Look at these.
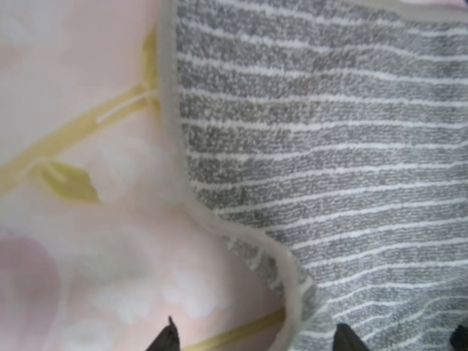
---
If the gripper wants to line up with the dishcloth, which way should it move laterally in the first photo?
Right.

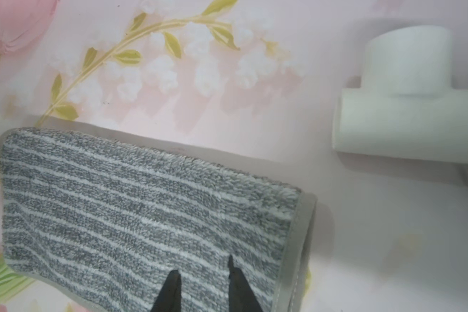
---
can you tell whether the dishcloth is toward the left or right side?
Left.

